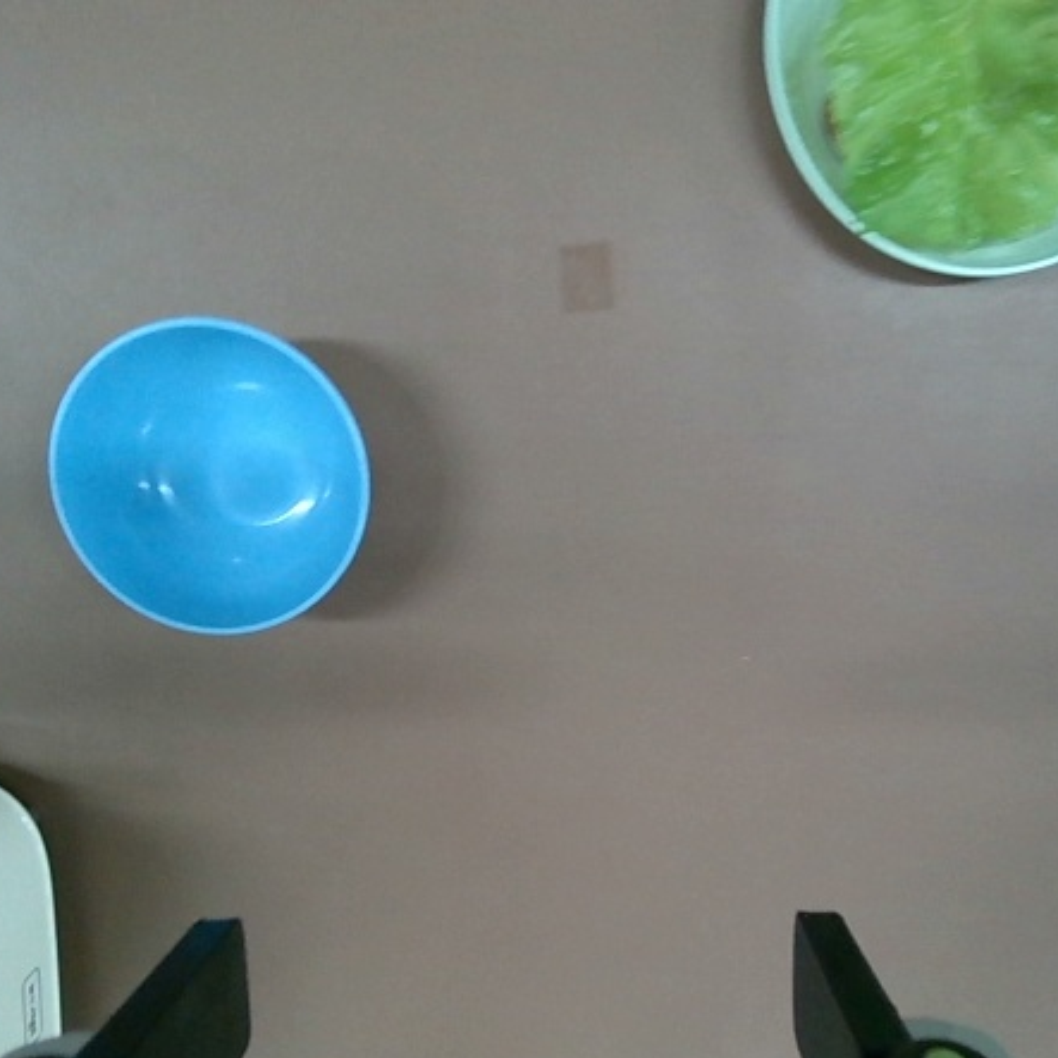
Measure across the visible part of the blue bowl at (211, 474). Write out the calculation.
True size ≈ 13.4 cm
Opposite edges: (210, 318), (210, 634)
Size in pixels = 634 - 318 = 316 px
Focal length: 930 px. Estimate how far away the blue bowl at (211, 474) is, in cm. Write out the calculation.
Distance from the camera = focal length * true size / size in pixels = 930 * 13.4 / 316 = 39.4 cm
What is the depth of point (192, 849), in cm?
48.8
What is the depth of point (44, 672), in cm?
46.5
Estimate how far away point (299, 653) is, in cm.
46.6
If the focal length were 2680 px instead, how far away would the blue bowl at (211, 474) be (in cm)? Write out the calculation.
Distance from the camera = focal length * true size / size in pixels = 2680 * 13.4 / 316 = 113.6 cm
